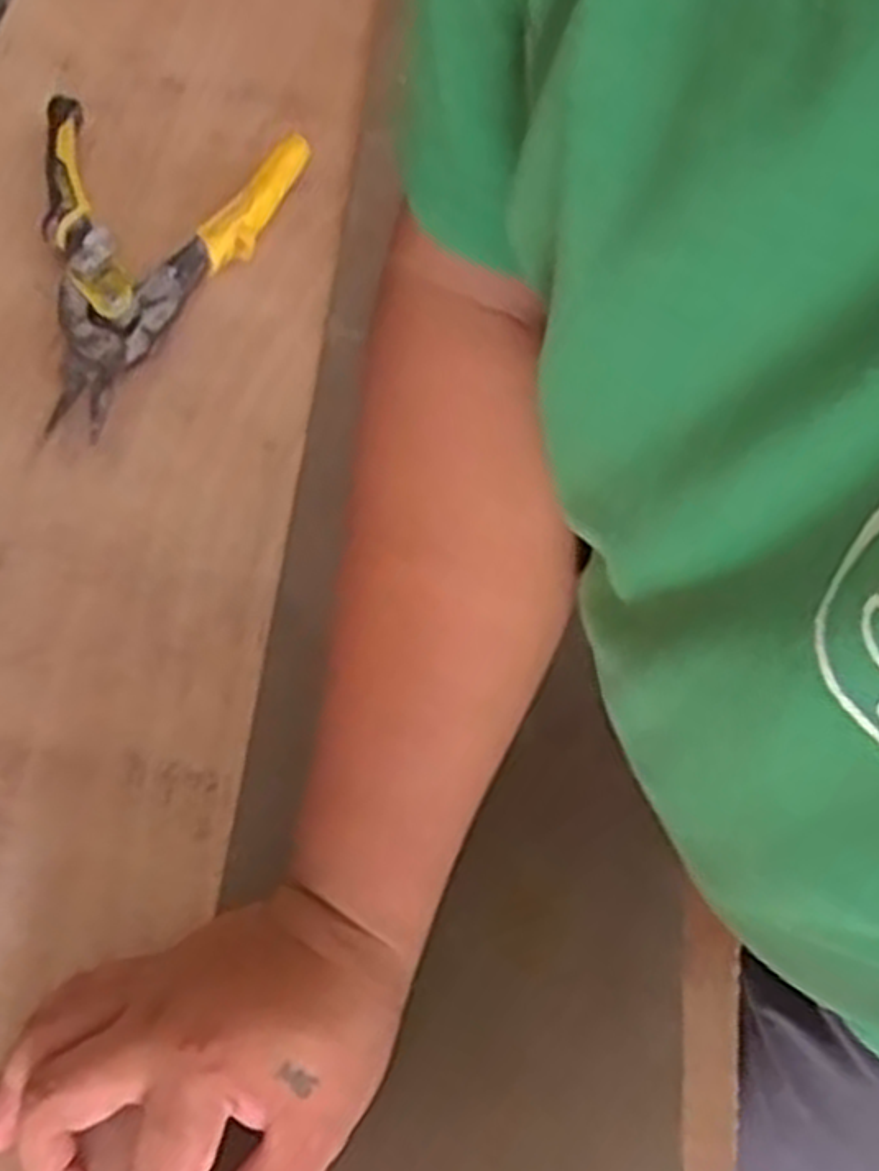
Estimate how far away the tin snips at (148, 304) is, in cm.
65.5
